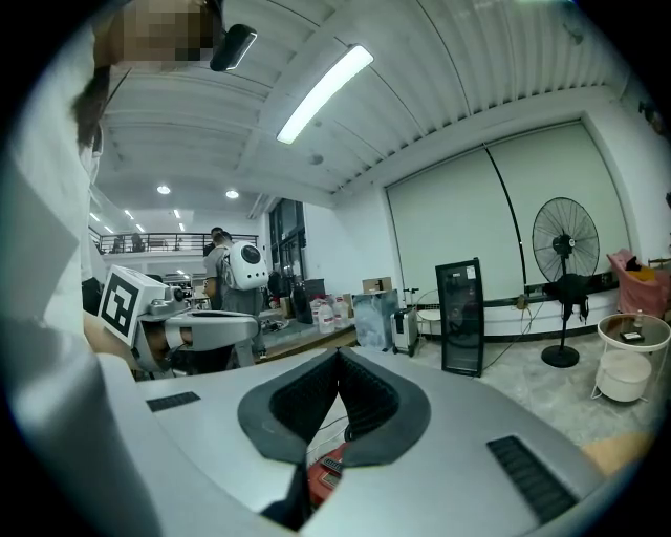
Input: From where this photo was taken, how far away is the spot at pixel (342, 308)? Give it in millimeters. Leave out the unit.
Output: 2903
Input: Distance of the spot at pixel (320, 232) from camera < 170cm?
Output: No.
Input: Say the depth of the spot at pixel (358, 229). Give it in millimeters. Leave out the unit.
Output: 3007
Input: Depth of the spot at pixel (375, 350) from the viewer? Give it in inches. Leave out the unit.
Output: 82.7
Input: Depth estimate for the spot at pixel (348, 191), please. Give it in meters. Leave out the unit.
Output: 3.019
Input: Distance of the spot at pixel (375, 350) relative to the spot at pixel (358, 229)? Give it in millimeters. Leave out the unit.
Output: 2180
